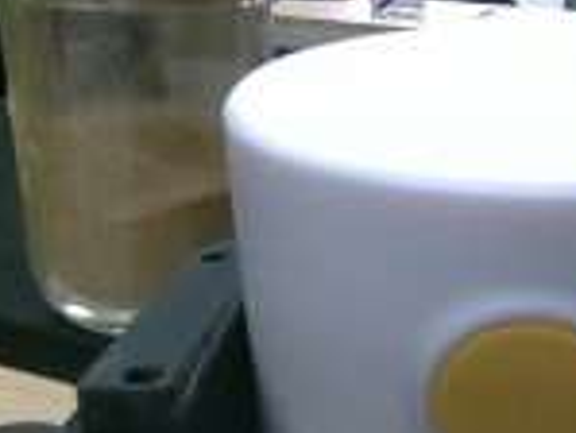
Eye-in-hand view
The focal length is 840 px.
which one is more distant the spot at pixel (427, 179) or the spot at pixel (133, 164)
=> the spot at pixel (133, 164)
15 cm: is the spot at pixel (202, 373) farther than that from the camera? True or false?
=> false
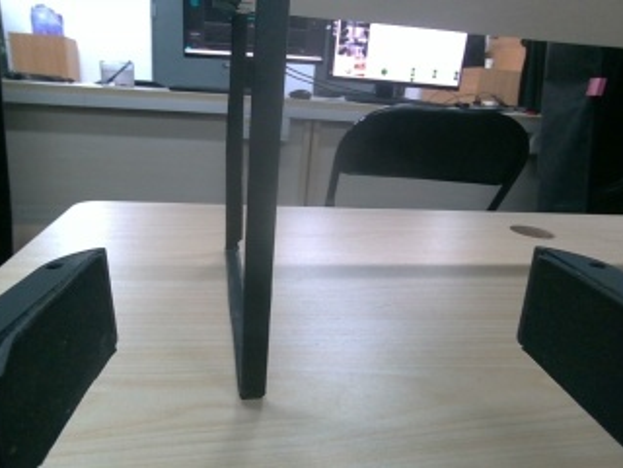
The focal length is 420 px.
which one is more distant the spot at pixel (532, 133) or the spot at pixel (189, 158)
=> the spot at pixel (532, 133)
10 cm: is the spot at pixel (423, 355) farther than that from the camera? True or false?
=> true
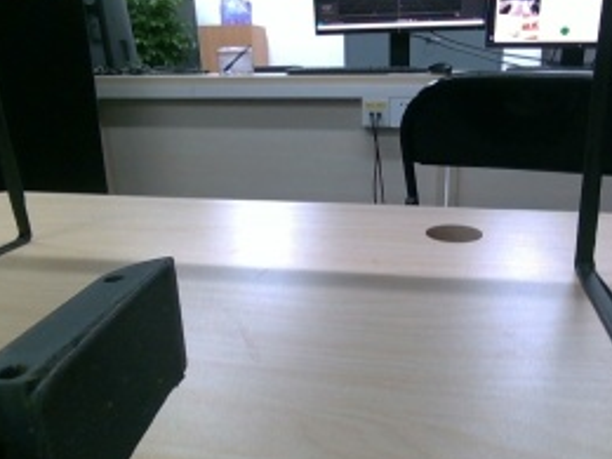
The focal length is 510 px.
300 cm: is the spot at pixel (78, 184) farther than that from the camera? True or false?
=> false
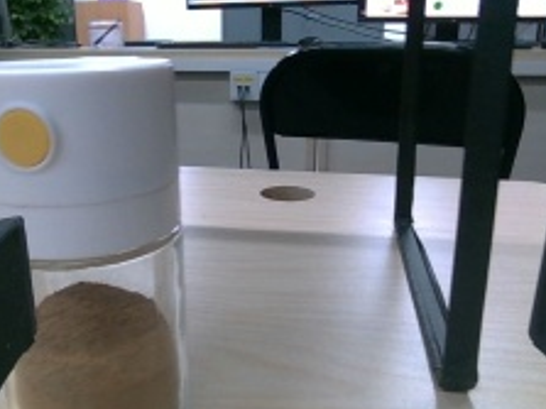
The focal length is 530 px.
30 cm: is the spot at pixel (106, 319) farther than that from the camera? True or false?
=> false
